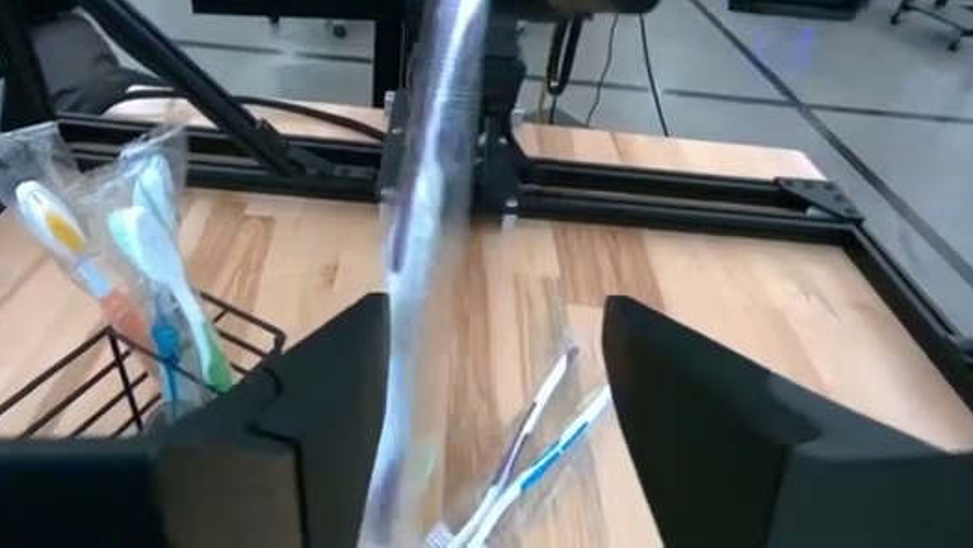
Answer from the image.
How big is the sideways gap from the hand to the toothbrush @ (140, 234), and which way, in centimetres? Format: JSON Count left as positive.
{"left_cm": 11.3}
